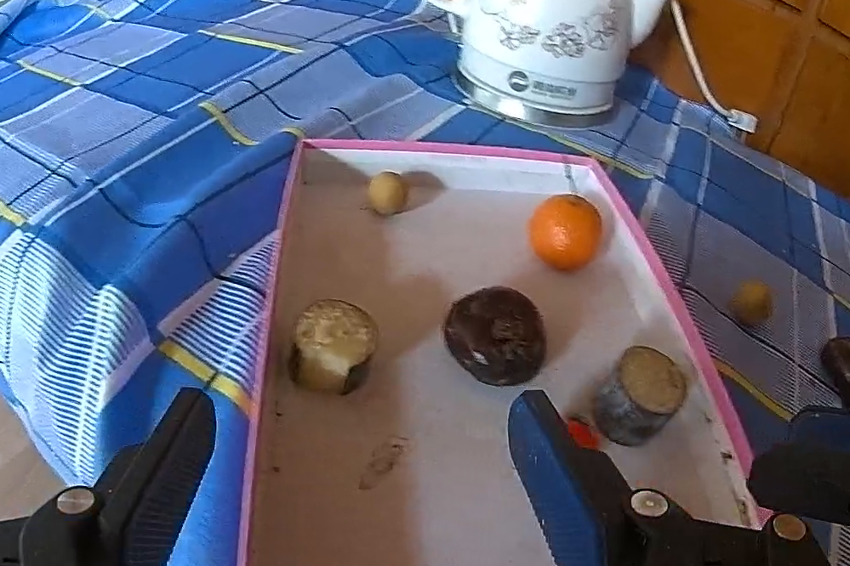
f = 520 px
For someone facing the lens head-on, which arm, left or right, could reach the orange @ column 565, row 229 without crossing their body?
left
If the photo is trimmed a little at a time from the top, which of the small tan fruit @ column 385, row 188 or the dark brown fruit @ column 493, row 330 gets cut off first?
the small tan fruit
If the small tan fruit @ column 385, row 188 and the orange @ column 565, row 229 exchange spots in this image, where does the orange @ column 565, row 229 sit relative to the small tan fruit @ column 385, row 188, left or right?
left
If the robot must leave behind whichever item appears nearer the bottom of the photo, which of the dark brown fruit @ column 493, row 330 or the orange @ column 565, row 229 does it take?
the orange
